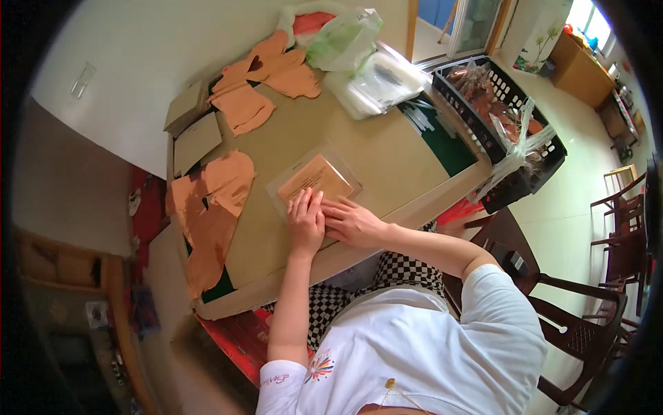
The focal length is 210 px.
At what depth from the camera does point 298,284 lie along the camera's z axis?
39.5cm

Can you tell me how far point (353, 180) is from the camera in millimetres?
475

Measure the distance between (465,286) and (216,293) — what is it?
1.900 feet

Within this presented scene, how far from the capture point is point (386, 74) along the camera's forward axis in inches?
20.81

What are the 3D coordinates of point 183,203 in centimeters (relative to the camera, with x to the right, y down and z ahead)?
(-49.1, -0.8, 55.0)

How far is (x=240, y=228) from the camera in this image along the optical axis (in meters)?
0.497

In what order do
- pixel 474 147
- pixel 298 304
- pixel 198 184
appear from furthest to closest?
pixel 198 184 > pixel 474 147 > pixel 298 304

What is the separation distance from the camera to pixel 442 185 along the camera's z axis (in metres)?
0.447

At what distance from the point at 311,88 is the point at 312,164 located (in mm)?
267

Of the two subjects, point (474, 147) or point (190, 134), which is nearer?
point (474, 147)

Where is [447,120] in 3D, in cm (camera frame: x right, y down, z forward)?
(29.9, -23.1, 48.6)

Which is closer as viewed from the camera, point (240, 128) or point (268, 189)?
point (268, 189)

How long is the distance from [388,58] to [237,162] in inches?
22.46

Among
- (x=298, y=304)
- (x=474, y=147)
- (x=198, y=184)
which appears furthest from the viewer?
(x=198, y=184)

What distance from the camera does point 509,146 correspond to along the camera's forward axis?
0.383 m

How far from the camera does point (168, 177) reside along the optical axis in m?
0.595

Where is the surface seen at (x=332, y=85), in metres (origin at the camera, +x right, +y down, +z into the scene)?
(-0.012, -0.357, 0.560)

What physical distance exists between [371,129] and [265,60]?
589mm

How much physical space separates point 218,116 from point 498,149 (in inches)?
33.37

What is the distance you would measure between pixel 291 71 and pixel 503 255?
3.668 feet

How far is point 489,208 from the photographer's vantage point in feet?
1.956

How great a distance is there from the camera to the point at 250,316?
674 mm
